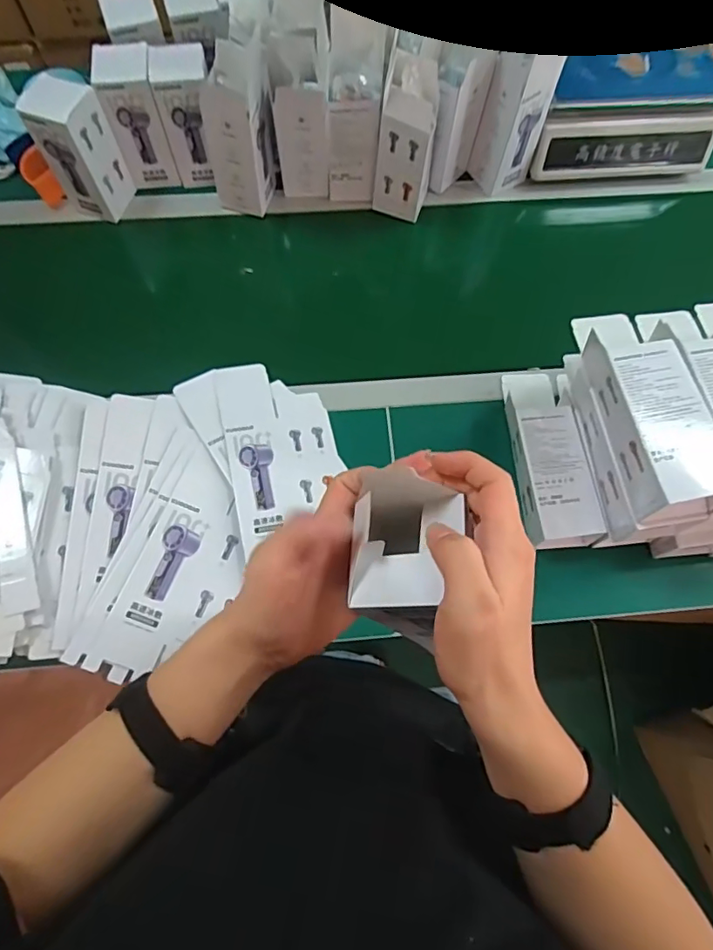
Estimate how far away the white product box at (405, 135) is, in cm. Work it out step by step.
Edges: (417, 54), (395, 218)
Real span ≈ 23.4 cm
Span in the image = √((417 − 395)² + (218 − 54)²) = 165 px
Focal length ≈ 530 px
Depth = focal length × real span / span in the image = 530 × 23.4 / 165 = 75.2 cm
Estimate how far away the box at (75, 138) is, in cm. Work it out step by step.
Edges: (39, 73), (122, 217)
Real span ≈ 23.4 cm
Span in the image = √((122 − 39)² + (217 − 73)²) = 166 px
Depth = focal length × real span / span in the image = 530 × 23.4 / 166 = 74.7 cm
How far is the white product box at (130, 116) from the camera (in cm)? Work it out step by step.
Edges: (114, 44), (150, 188)
Real span ≈ 21.5 cm
Span in the image = √((150 − 114)² + (188 − 44)²) = 148 px
Depth = focal length × real span / span in the image = 530 × 21.5 / 148 = 77.0 cm
